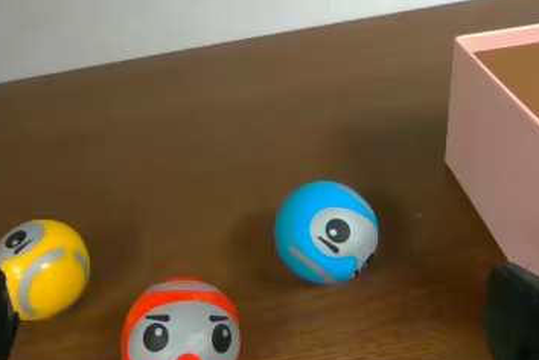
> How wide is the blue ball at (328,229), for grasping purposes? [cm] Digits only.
5.6
